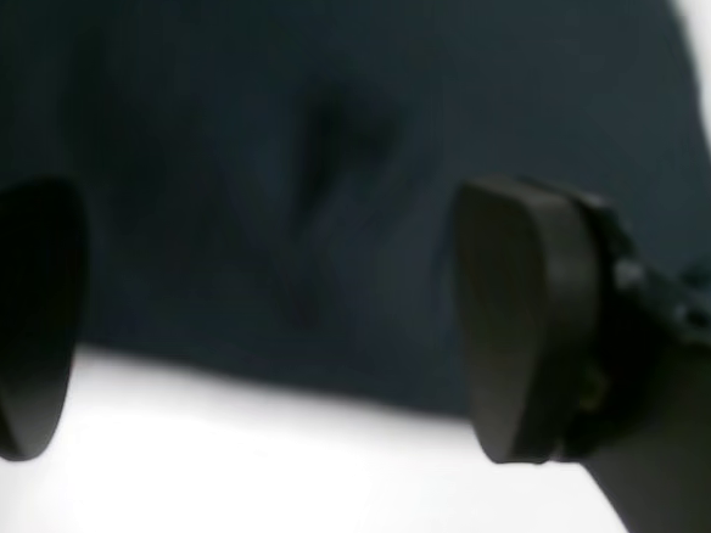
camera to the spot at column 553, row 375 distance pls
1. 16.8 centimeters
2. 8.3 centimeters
2
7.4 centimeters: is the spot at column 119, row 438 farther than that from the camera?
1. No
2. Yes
2
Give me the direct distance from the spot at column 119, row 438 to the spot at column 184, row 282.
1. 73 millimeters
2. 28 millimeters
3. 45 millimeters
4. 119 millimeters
3
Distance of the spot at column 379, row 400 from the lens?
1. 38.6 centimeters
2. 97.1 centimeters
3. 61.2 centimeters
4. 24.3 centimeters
4
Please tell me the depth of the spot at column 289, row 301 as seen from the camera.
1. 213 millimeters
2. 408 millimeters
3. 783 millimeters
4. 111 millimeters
1
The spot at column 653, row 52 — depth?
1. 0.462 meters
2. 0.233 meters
1
